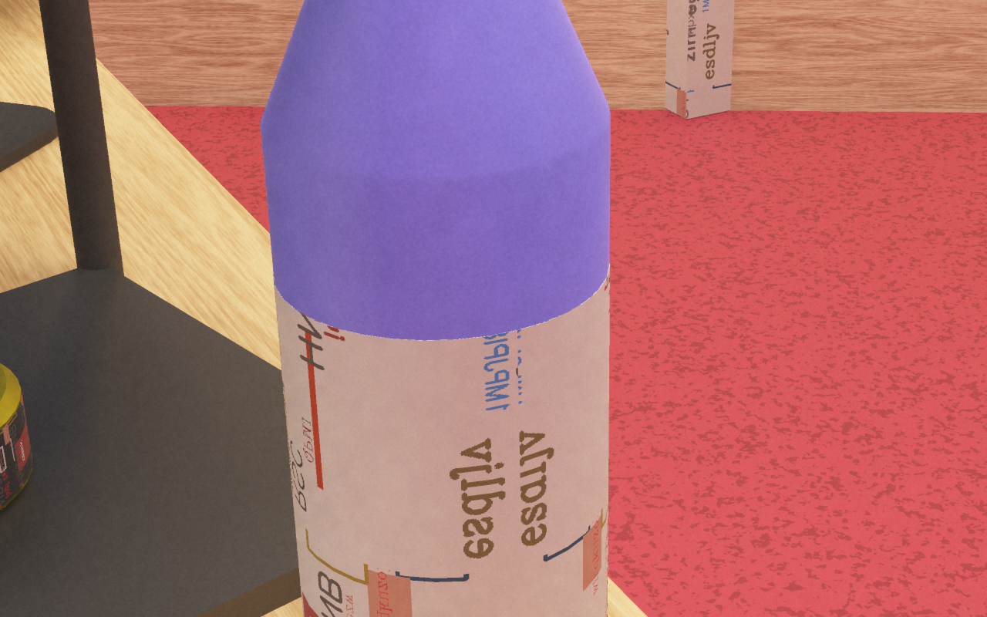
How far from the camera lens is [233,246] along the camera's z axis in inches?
30.41

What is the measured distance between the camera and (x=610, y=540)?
1.743 m

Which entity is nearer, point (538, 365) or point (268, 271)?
point (538, 365)

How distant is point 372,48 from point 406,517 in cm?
10.4

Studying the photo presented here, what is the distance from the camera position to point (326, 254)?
356 mm

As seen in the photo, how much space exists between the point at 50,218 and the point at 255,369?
21.2 cm

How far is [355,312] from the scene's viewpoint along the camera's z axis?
0.358 metres

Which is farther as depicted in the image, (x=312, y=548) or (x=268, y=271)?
(x=268, y=271)

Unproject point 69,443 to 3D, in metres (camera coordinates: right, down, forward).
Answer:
(-0.147, 0.047, 0.596)

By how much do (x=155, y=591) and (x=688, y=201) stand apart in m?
2.067

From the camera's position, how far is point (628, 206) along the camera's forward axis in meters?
2.522

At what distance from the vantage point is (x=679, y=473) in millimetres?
1854

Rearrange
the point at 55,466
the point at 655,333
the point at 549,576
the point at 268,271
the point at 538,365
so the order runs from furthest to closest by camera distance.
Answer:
the point at 655,333 → the point at 268,271 → the point at 55,466 → the point at 549,576 → the point at 538,365

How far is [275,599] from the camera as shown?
20.64 inches

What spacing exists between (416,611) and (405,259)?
0.286ft

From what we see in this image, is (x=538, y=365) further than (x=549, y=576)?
No

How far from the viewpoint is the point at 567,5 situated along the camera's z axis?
2.827 metres

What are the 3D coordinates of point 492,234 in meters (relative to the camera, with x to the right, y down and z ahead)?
(0.000, -0.015, 0.348)

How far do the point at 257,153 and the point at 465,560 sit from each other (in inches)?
95.22

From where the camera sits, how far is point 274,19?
288.3 centimetres

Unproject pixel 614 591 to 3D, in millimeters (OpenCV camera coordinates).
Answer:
(37, 87, 530)

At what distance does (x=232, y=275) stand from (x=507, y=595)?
38.3 centimetres

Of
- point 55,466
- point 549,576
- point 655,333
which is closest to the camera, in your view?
point 549,576
